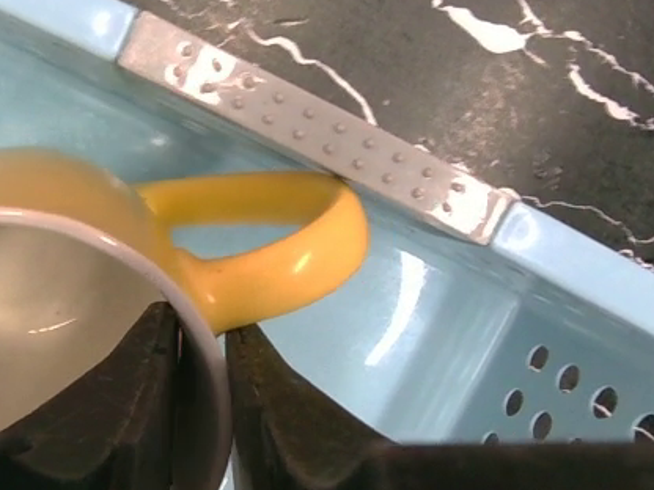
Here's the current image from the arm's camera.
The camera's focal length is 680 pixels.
Operator: Estimate, in the real 3D scene, the distance from point column 604, row 405 to point column 351, row 451. Report lengths in centimeters. Digits only.
Robot: 12.8
Operator: Determine whether point column 541, row 134 is positioned at a distance of less than 9.9 cm from the camera. Reply YES or NO.
Robot: NO
Operator: Point column 351, row 451 is how far from the camera? Report lengths in centimeters. Digits only.
Robot: 7.5
Operator: Do you think point column 604, row 405 or point column 456, row 124 is closer to the camera?
Robot: point column 604, row 405
Operator: distance camera point column 584, row 223
Report lengths in centimeters. Digits only.
Robot: 23.0
